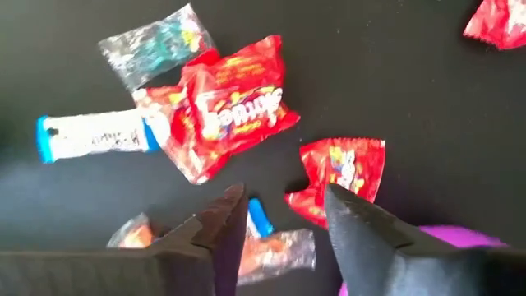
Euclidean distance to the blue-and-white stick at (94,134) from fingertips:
0.166 meters
